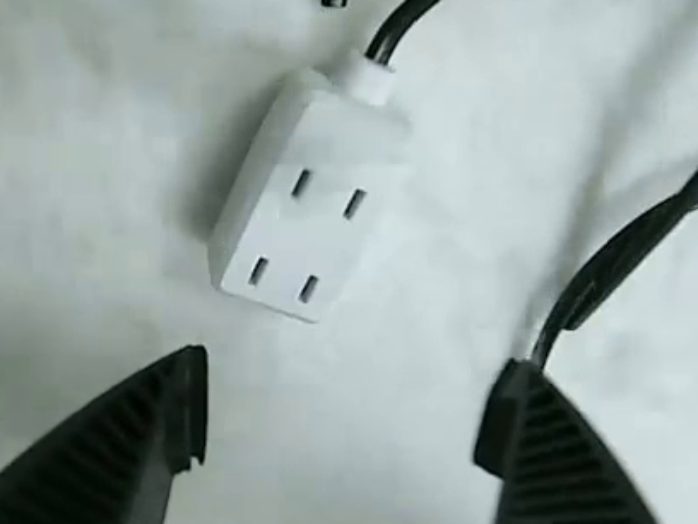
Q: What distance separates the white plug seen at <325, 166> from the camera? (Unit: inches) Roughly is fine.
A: 6 in
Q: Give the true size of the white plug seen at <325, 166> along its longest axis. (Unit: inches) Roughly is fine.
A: 2 in
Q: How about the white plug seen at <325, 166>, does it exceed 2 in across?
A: nope
